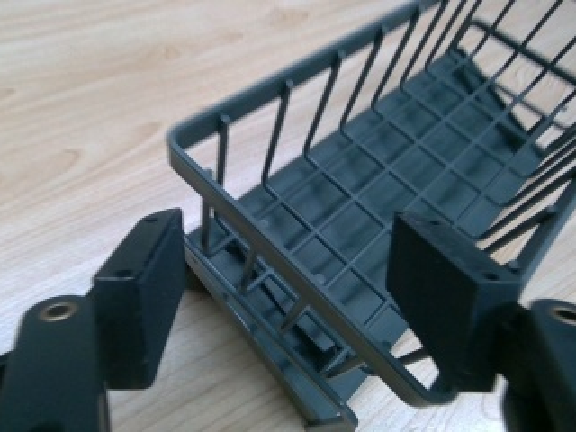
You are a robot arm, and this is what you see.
depth from camera for point column 198, row 173
(Unit: inches) Digits only.
=> 3.8
depth from camera for point column 225, row 279
(Unit: inches) Digits only.
=> 5.9
depth from camera for point column 341, row 78
(Unit: inches) Digits only.
=> 11.5
depth from camera for point column 503, row 249
(Unit: inches) Digits only.
=> 9.4
depth from camera for point column 485, row 288
(Unit: inches) Digits only.
=> 2.7
depth from camera for point column 501, row 252
(Unit: inches) Digits only.
=> 9.3
Distance of point column 206, row 297 from the lens (inches)? Digits only.
=> 7.3
Measure how far point column 485, row 288 and point column 501, row 252 are from each other. (Unit: inches) Digits only.
=> 7.5
